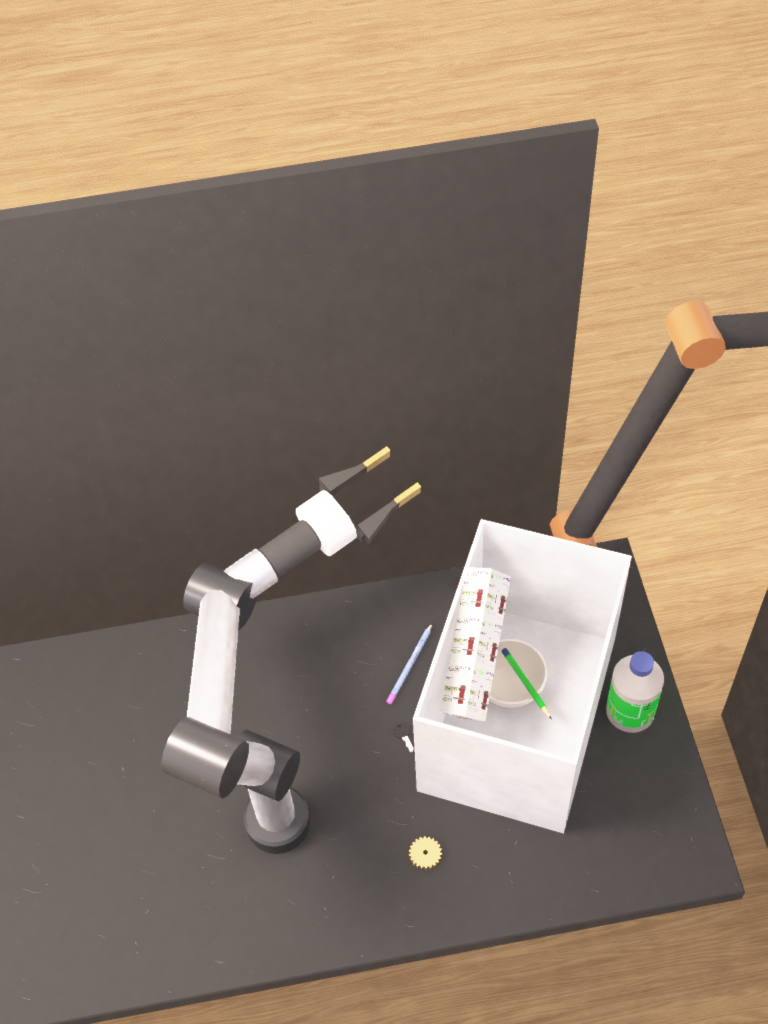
**Question:** What is the depth value of the box at (x=475, y=644), in m? Just the number.
**Answer:** 1.74

**Question:** Say the depth of the pencil at (x=525, y=681). [m] Just the number.
**Answer:** 1.88

**Question:** I want to know how far the pencil at (x=525, y=681) is from the box at (x=475, y=644). [m] Just the number.
**Answer:** 0.17

